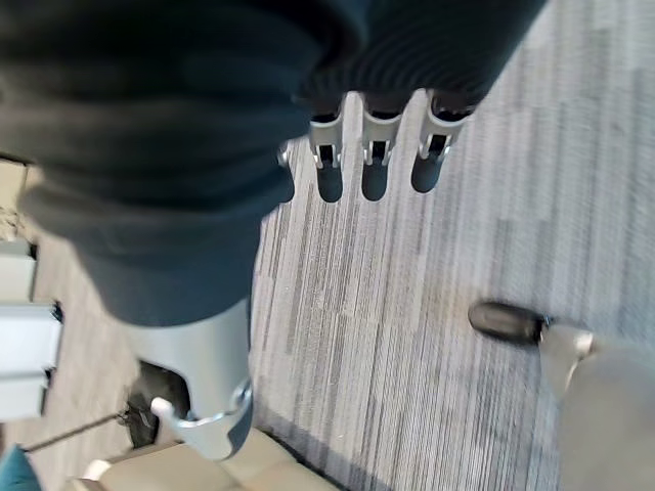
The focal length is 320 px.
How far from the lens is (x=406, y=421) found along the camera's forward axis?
64.3cm

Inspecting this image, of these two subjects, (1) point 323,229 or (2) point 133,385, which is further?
(2) point 133,385

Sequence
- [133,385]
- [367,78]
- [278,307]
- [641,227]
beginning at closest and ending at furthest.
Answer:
1. [367,78]
2. [641,227]
3. [278,307]
4. [133,385]

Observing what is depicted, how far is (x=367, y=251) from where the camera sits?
0.734 meters

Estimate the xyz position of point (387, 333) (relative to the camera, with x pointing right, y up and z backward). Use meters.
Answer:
(0.157, -0.158, -0.686)

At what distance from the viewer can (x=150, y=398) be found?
3.11 inches

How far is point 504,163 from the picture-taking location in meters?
0.577

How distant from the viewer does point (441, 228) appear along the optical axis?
0.632m

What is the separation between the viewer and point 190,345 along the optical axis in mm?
71

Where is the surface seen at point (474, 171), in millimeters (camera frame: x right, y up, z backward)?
(300, 165, -605)

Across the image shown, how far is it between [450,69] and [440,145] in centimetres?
8.5

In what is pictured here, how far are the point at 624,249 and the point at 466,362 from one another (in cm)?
29.2

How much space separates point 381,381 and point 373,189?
60.1cm

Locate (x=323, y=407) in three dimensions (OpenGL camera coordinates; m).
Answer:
(0.025, -0.355, -0.774)

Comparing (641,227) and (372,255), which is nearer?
(641,227)

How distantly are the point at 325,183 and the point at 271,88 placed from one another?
12.1cm

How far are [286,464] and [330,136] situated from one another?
2.588 feet

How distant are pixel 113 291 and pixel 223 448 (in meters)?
0.054

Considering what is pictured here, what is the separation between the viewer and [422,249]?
0.654 metres

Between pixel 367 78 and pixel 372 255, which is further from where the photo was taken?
pixel 372 255

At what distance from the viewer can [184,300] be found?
2.55 inches

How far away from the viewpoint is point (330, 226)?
815mm

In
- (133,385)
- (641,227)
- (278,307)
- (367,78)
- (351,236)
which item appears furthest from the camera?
(133,385)
